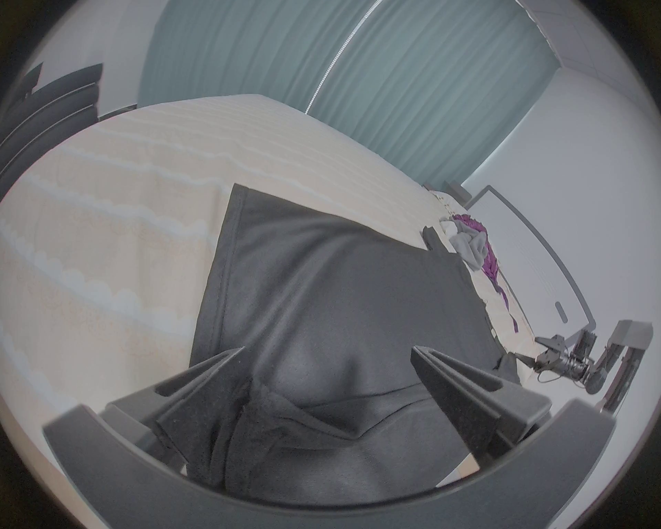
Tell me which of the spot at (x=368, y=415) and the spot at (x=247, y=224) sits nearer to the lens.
the spot at (x=368, y=415)
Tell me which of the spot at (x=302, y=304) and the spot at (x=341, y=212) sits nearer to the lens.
the spot at (x=302, y=304)
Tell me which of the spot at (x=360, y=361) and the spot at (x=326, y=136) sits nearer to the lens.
the spot at (x=360, y=361)
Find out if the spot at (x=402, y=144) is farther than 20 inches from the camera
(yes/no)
yes
